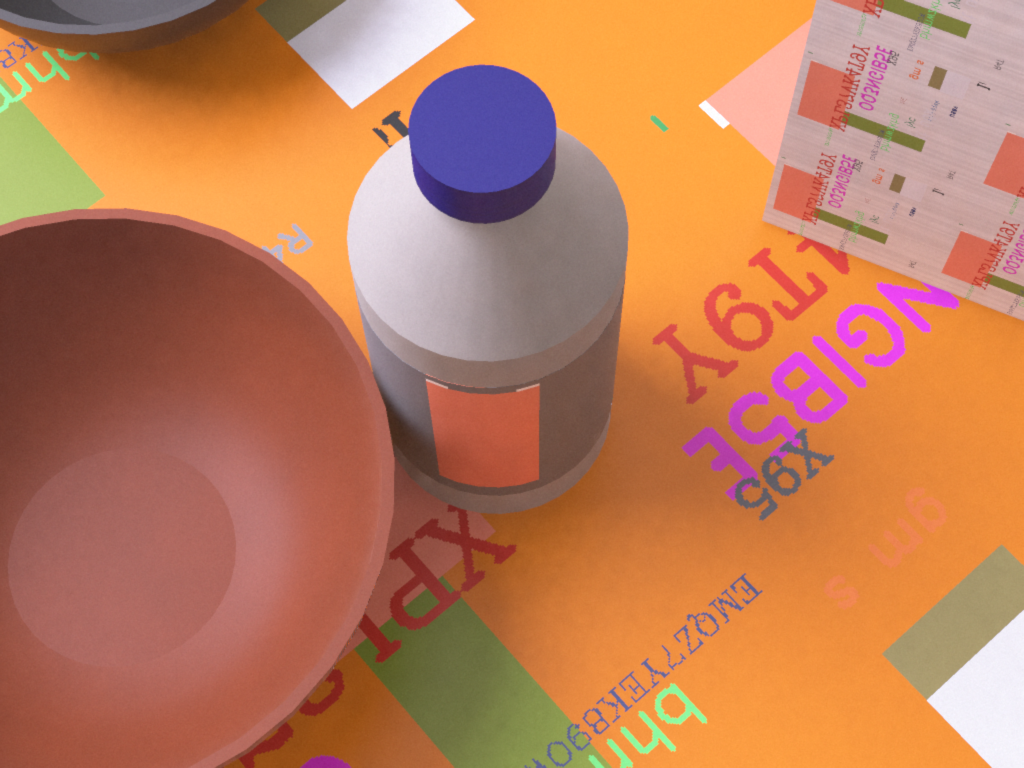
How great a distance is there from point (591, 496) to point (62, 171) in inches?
7.33

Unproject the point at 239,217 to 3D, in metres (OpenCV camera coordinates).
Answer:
(-0.080, -0.049, 0.515)

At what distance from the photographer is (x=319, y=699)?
459mm

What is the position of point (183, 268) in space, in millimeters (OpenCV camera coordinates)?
(-87, -31, 465)

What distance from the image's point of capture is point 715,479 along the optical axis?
48.2cm

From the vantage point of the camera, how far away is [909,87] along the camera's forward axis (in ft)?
1.399

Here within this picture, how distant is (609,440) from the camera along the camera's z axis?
487mm

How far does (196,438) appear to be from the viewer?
483mm

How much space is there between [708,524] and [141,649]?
0.507 feet

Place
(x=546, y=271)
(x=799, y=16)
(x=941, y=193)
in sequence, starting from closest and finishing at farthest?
(x=546, y=271) < (x=941, y=193) < (x=799, y=16)

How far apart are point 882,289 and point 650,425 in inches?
3.13

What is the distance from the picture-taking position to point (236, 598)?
1.527ft

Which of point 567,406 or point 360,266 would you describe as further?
point 567,406

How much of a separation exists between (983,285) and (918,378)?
0.031 metres

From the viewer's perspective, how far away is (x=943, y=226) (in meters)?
0.474

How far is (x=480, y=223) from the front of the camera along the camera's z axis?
36.1cm

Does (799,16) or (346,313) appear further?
(799,16)
